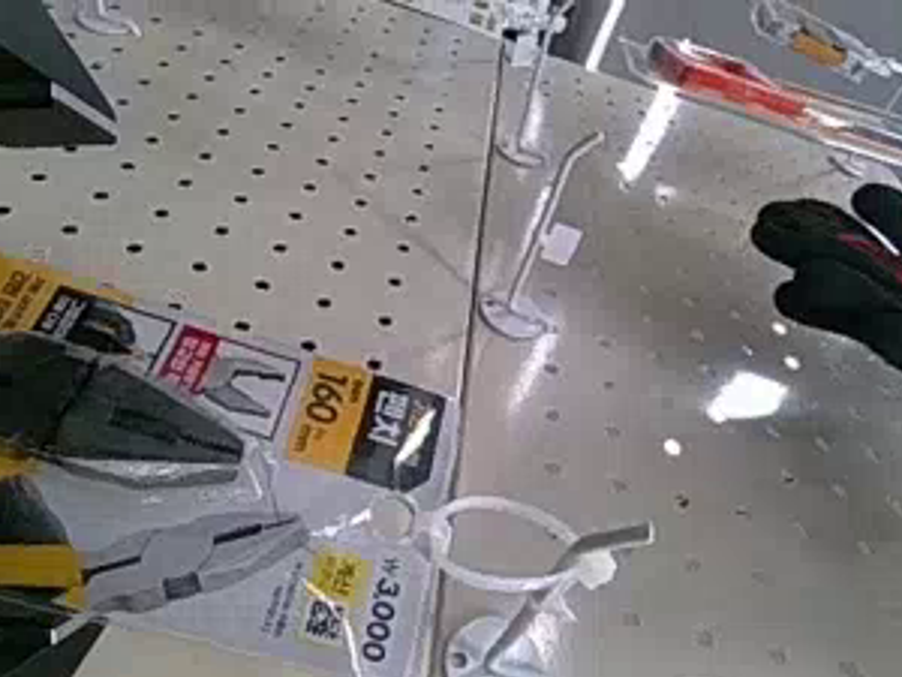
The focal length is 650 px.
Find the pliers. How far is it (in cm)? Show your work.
Pixel: (166, 564)
Opposite edges: (86, 586), (308, 530)
Apparent span = sqrt((308 - 86)**2 + (586 - 530)**2) = 229 px
True span ~ 4.2 cm
Distance = focal length * true span / apparent span = 650 * 4.2 / 229 = 11.9 cm
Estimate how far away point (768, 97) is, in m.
0.370
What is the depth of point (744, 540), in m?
0.268
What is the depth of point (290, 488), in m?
0.140
